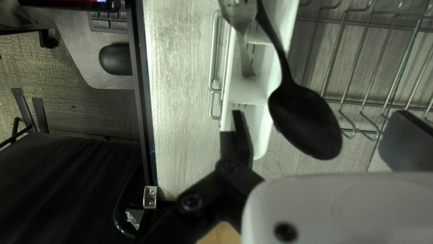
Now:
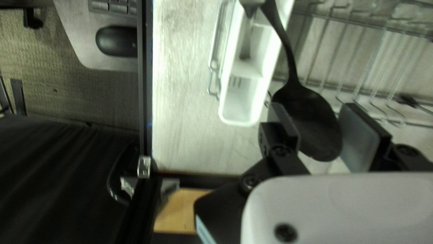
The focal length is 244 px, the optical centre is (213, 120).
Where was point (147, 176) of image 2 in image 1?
[154, 206]
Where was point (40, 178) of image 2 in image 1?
[60, 196]
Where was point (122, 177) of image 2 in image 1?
[127, 209]
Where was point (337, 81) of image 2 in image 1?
[361, 94]
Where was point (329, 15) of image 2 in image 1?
[345, 19]
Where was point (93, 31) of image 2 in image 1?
[96, 50]
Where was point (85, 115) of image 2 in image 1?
[103, 129]
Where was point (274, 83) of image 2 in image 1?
hidden
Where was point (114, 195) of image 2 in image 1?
[119, 226]
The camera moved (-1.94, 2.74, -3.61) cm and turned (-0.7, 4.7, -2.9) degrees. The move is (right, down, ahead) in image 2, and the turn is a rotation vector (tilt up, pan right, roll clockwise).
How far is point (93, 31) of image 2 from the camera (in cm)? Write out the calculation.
Match in image 1: (96, 50)
Lens distortion: small
With the camera's turn undone = (96, 50) rotated by (0.7, -4.7, 2.9) degrees = (74, 37)
Shift in x = 74 - 93 = -19 px
Pixels from centre = 74 - 213 = -139 px
Depth = (focal length * move right - pixels from centre * move ahead) / shift = (244 * (-1.94) - (-139) * (-3.61)) / (-19) = (-473.36 - 501.79) / (-19) = -975.15 / (-19) = 51.3 cm
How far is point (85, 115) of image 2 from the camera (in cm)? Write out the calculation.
Match in image 1: (103, 129)
Lens distortion: small
With the camera's turn undone = (103, 129) rotated by (0.7, -4.7, 2.9) degrees = (78, 120)
Shift in x = 78 - 85 = -7 px, too small to triangulate
Depth by eye ≈ 133.8 cm
